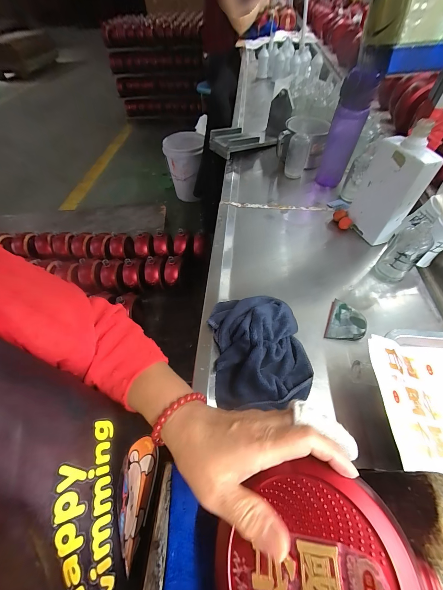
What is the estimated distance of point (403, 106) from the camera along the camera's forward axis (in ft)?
2.538

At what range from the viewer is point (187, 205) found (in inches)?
74.44

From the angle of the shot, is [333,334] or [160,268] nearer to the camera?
[333,334]

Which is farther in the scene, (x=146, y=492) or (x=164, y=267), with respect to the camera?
(x=164, y=267)

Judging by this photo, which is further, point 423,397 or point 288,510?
point 423,397

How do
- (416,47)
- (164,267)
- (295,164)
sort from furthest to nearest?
(164,267) → (295,164) → (416,47)

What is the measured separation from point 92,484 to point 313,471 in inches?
7.19

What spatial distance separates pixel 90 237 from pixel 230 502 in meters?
1.120

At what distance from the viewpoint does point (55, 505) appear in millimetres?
171

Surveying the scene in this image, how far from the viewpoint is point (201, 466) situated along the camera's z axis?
17.6 cm

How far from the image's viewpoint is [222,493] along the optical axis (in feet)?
0.533

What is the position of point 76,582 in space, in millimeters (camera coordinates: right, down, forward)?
(-98, 196, 155)

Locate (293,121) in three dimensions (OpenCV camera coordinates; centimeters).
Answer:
(21.5, -51.3, 71.6)

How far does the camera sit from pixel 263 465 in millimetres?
172

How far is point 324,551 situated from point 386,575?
3.6 cm

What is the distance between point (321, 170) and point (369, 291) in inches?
15.96

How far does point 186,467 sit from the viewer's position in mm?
183

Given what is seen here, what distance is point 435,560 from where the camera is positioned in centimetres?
14.9

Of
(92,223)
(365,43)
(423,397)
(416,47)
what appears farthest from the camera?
(92,223)

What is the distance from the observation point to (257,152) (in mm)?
793

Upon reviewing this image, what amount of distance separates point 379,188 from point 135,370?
1.798ft

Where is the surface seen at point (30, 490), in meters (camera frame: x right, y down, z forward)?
(-0.131, 0.135, 0.161)

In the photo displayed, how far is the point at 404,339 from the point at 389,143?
0.373m
